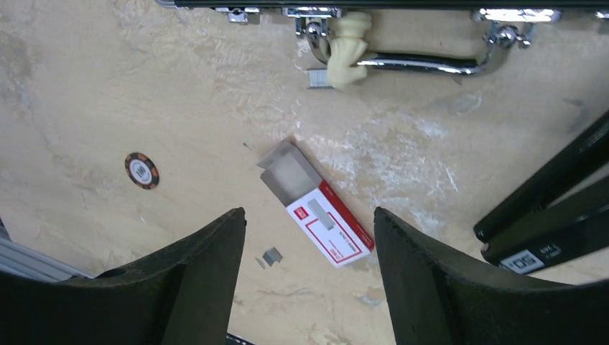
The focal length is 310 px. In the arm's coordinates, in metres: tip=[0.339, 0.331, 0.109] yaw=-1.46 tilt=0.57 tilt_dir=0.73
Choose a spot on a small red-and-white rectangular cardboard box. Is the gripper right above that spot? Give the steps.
Small red-and-white rectangular cardboard box: at (316, 208)
Where the gripper would land: (352, 169)
Error right in the image ~ -0.024 m
Error up in the image ~ -0.031 m
Image right, in the arm's axes = (cos(yaw), sin(yaw)) = (cos(-1.46), sin(-1.46)) = (0.111, -0.994)
Image up, in the arm's axes = (-sin(yaw), cos(yaw)) = (0.994, 0.111)
Move = error right * image right + error up * image up = -0.024 * (0.111, -0.994) + (-0.031) * (0.994, 0.111) = (-0.033, 0.020) m
Goal = tip + move = (0.339, 0.331) + (-0.033, 0.020) = (0.306, 0.351) m
Length of the move = sqrt((-0.033)**2 + 0.020**2) = 0.039 m
Lined up (within 0.02 m)? 0.039 >= 0.02, so no
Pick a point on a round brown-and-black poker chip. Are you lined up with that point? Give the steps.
Round brown-and-black poker chip: at (140, 168)
Where the gripper would land: (352, 169)
Error right in the image ~ -0.211 m
Error up in the image ~ -0.025 m
Image right, in the arm's axes = (cos(yaw), sin(yaw)) = (cos(-1.46), sin(-1.46)) = (0.111, -0.994)
Image up, in the arm's axes = (-sin(yaw), cos(yaw)) = (0.994, 0.111)
Move = error right * image right + error up * image up = -0.211 * (0.111, -0.994) + (-0.025) * (0.994, 0.111) = (-0.048, 0.207) m
Goal = tip + move = (0.339, 0.331) + (-0.048, 0.207) = (0.291, 0.538) m
Length of the move = sqrt((-0.048)**2 + 0.207**2) = 0.212 m
Lined up (within 0.02 m)? 0.212 >= 0.02, so no
